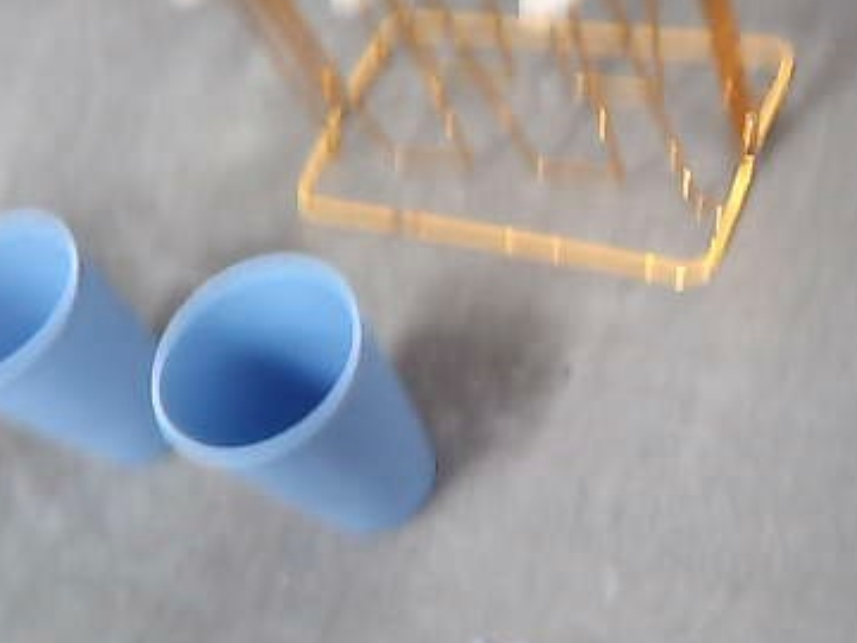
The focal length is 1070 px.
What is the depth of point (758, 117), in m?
0.479
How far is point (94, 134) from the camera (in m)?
0.633
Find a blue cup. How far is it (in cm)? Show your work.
Position in the image: (274, 386)
Opposite edges: (213, 279), (345, 527)
Span in the image = sqrt((345 - 213)^2 + (527 - 279)^2) = 281 px
Real span: about 11.0 cm
Depth = focal length * real span / span in the image = 1070 * 11.0 / 281 = 41.9 cm
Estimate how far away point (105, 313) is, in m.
0.454
